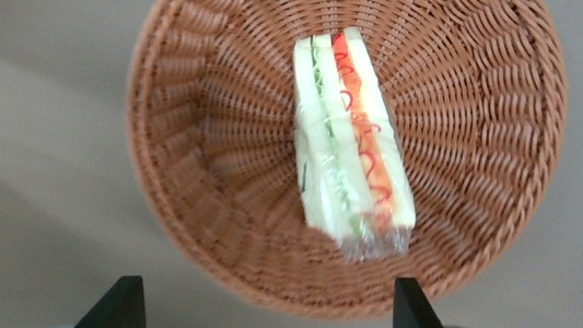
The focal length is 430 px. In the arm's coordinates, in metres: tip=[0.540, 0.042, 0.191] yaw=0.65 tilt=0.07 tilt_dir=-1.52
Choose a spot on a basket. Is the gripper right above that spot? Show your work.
Basket: pixel (202, 44)
Where the gripper would land: (295, 165)
Gap right in the image: about -0.064 m
Gap up in the image: about 0.094 m
Image right, in the arm's axes = (cos(yaw), sin(yaw)) = (cos(0.65), sin(0.65)) = (0.796, 0.605)
Image up, in the arm's axes = (-sin(yaw), cos(yaw)) = (-0.605, 0.796)
Move = gap right * image right + gap up * image up = -0.064 * (0.796, 0.605) + 0.094 * (-0.605, 0.796) = (-0.108, 0.036) m
Target = tip + move = (0.540, 0.042) + (-0.108, 0.036) = (0.432, 0.078) m
Distance to move = sqrt((-0.108)^2 + 0.036^2) = 0.114 m
Lined up (within 0.02 m)? 0.114 >= 0.02, so no
